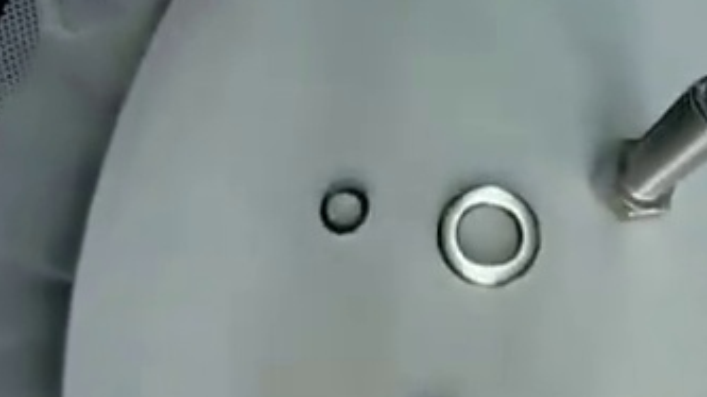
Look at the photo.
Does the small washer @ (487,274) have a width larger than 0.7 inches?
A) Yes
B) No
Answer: A) Yes
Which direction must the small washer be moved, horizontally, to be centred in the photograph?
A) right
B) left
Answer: B) left
